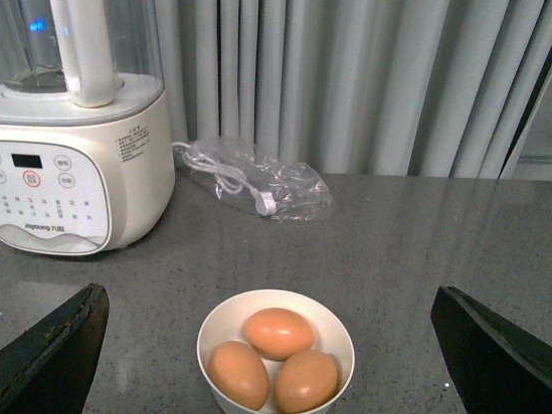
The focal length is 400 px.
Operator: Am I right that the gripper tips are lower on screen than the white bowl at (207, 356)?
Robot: no
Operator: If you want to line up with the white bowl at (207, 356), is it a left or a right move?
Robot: left
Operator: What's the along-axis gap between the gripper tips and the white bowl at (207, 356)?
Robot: 13 cm
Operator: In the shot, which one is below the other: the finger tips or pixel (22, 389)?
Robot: pixel (22, 389)
